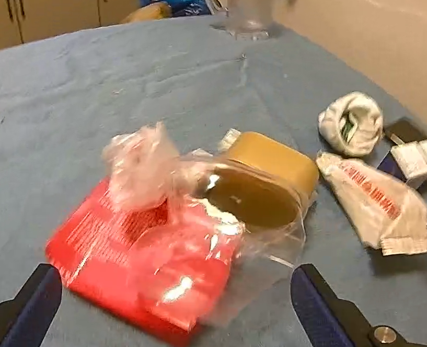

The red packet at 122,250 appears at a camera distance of 0.18 meters.
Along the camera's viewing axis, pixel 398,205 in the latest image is 0.21 meters out.
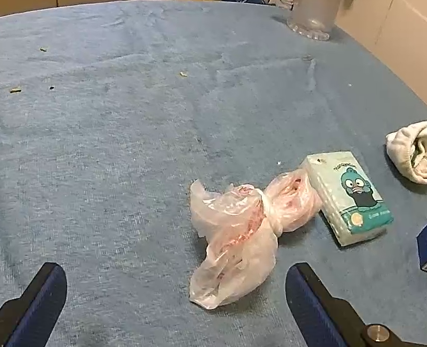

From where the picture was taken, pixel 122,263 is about 0.18 meters away.
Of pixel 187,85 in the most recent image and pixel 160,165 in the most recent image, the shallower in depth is pixel 160,165 in the most recent image.
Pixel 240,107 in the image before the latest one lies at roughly 0.35 meters from the camera.
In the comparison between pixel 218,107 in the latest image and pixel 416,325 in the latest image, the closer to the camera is pixel 416,325 in the latest image.
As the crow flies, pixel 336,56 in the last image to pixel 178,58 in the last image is 0.26 meters.
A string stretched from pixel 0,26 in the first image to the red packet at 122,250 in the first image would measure 1.39 meters.
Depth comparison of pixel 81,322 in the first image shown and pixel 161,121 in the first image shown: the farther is pixel 161,121 in the first image shown.
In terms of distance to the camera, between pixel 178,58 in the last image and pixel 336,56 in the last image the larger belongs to pixel 336,56 in the last image.
